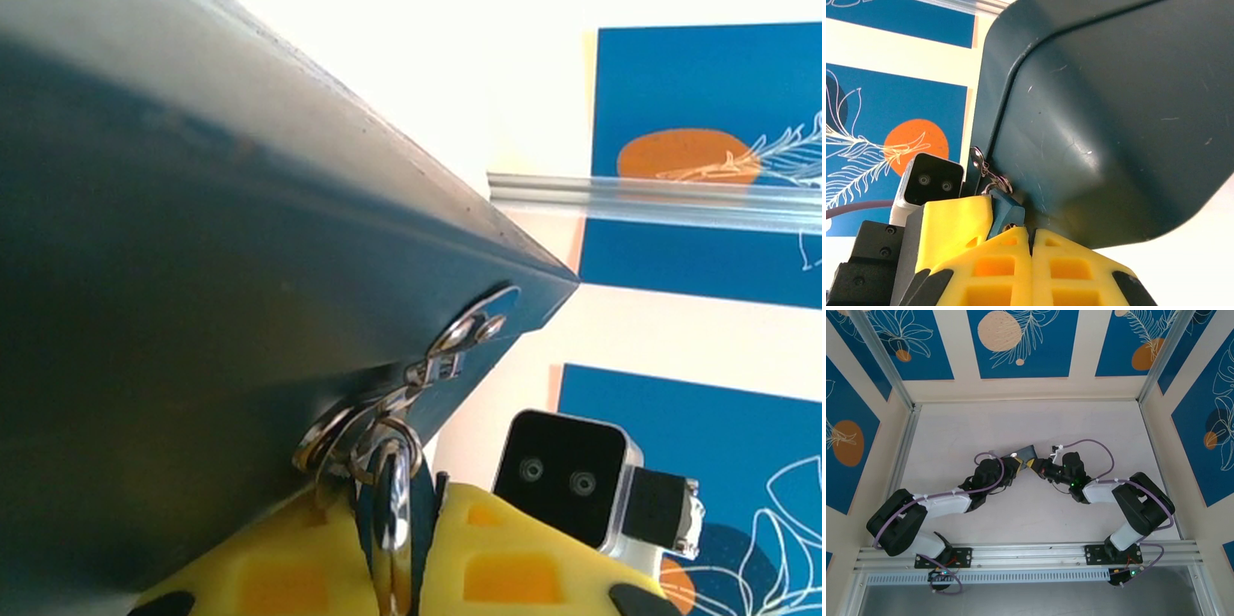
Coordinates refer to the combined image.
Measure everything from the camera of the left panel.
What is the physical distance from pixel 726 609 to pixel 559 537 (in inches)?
26.76

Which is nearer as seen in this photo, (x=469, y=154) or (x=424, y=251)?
(x=424, y=251)

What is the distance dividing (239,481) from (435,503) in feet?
0.095

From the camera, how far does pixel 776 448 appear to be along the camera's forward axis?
26.05 inches

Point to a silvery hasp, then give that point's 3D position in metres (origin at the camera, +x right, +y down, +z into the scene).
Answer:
(460,337), at (0.008, 0.005, 0.099)

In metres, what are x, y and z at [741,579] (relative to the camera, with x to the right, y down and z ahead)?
(0.340, 0.280, 0.622)

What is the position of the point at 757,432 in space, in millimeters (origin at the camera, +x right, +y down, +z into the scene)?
(387, 139, 672)

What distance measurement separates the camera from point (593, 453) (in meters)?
0.202

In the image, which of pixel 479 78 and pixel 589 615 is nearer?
pixel 589 615

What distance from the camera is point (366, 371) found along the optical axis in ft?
0.267

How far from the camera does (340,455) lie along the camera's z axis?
0.279 feet

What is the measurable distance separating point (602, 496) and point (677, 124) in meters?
0.590

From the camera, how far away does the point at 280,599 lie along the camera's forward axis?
6.3 cm

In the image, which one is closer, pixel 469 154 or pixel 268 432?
pixel 268 432

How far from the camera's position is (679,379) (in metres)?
0.711

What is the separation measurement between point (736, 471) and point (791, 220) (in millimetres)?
320

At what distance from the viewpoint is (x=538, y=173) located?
2.617ft

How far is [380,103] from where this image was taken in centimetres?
40.5

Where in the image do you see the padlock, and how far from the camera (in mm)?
[422, 507], 82 mm
